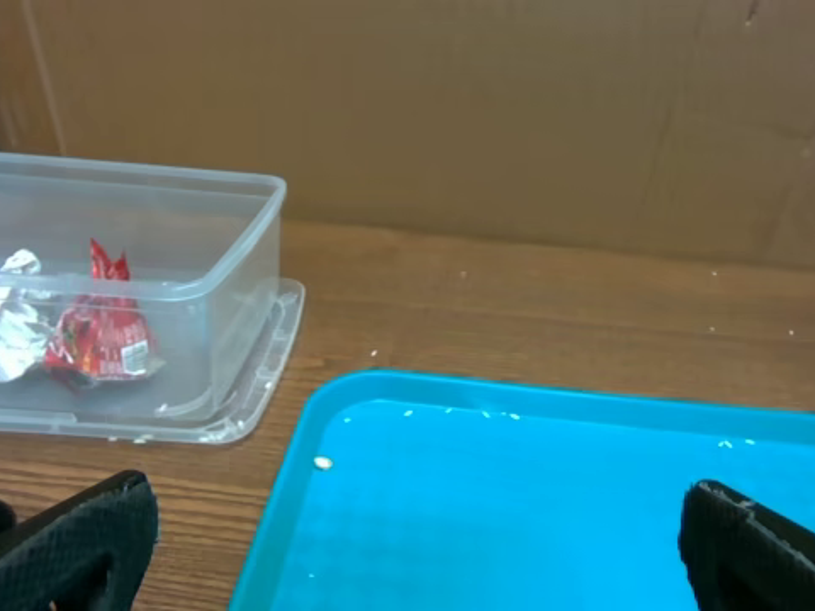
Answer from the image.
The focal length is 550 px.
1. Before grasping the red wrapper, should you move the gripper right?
no
